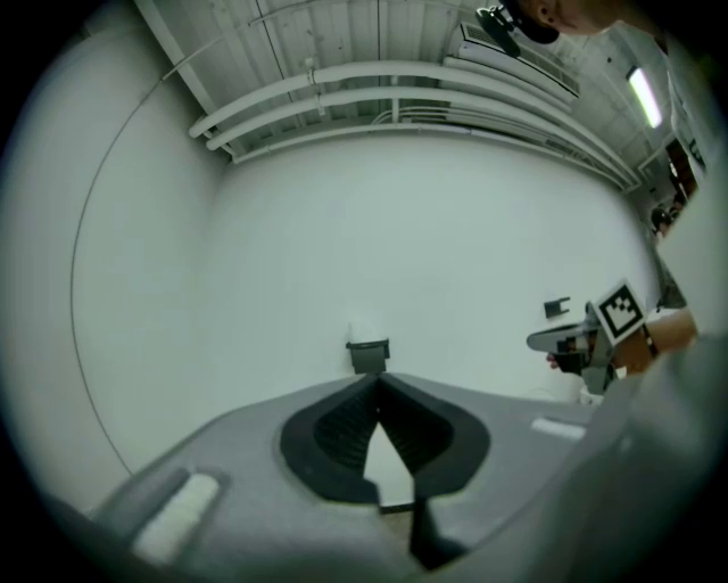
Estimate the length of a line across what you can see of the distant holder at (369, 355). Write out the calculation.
Actual size ≈ 16.4 cm
Edge pixels: (350, 358), (387, 356)
Size in the image = √((387 − 350)² + (358 − 356)²) = 37 px
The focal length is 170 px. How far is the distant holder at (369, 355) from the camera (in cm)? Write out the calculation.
Distance from the camera = focal length × actual size ÷ size in the image = 170 × 16.4 ÷ 37 = 75.4 cm
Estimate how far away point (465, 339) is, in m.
0.808
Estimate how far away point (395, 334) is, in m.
0.831
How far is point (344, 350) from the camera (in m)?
0.820
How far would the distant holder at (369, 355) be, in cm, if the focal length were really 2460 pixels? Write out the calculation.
Distance from the camera = focal length × actual size ÷ size in the image = 2460 × 16.4 ÷ 37 = 1090.4 cm
